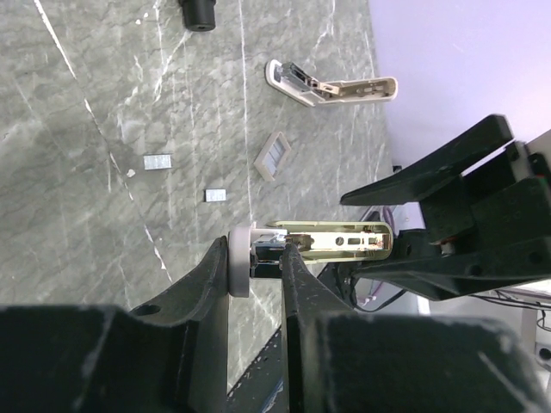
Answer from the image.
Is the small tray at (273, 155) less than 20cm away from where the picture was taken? No.
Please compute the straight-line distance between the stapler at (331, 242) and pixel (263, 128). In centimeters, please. About 20.6cm.
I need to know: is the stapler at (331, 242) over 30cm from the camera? No.
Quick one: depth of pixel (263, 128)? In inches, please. About 15.6in.
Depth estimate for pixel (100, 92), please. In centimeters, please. About 24.6cm.
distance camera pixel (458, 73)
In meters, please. About 0.648m.
